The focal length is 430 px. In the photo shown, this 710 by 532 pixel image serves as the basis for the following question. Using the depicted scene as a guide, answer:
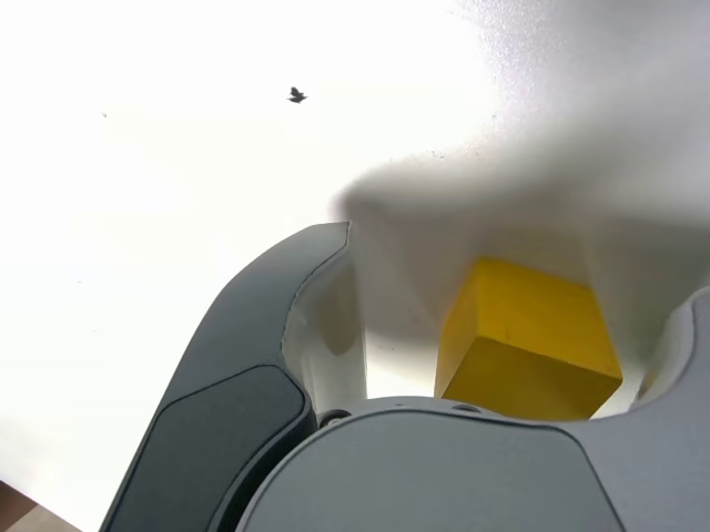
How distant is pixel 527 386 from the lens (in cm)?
12.2

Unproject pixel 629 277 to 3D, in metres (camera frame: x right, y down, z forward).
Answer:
(0.090, 0.004, 0.139)

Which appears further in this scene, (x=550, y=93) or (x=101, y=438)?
(x=101, y=438)

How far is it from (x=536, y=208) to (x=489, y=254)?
21 mm

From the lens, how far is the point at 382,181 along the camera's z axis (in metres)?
0.140

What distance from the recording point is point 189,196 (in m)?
0.162

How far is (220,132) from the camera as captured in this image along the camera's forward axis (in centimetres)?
14.4

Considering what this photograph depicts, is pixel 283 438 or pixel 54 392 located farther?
pixel 54 392

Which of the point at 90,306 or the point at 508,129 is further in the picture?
the point at 90,306

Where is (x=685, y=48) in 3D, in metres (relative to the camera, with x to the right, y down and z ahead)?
(0.079, -0.052, 0.102)

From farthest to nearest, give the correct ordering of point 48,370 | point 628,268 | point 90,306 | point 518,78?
point 48,370 > point 90,306 > point 628,268 > point 518,78

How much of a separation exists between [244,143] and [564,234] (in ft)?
0.352

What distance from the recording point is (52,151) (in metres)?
0.164

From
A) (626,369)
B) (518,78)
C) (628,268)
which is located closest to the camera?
(518,78)

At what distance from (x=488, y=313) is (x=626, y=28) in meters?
0.078

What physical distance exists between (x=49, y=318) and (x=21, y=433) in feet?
0.547

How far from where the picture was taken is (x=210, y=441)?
6.4 centimetres

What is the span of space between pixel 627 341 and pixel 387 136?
0.112 metres

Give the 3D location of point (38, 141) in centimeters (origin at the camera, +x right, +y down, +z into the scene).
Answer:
(-11.9, -4.8, 16.3)

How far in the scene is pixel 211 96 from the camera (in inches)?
5.40

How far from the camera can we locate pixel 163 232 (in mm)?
175

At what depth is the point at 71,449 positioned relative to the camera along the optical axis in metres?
0.322

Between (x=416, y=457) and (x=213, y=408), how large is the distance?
34 mm
